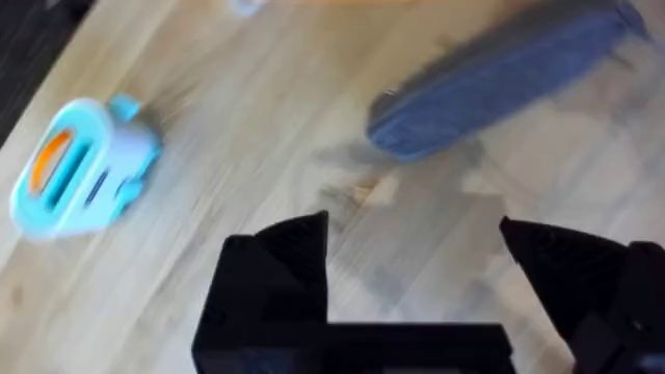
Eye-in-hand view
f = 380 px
[request] For this image, determine the depth of pixel (349, 235).
[reply] 40.1 cm
[request] I'd like the distance from the camera to pixel (597, 46).
[reply] 33.3 cm
[request] what's the real distance pixel (176, 106) to pixel (614, 203)
[reply] 45.7 cm
[request] Let me know the depth of pixel (503, 141).
[reply] 36.9 cm
[request] Please compare pixel (614, 203) and pixel (176, 106) and say which is nearer to the camera.
[reply] Pixel (614, 203)
[request] How far into the scene is pixel (71, 265), counting from the camera?
[reply] 46.5 cm
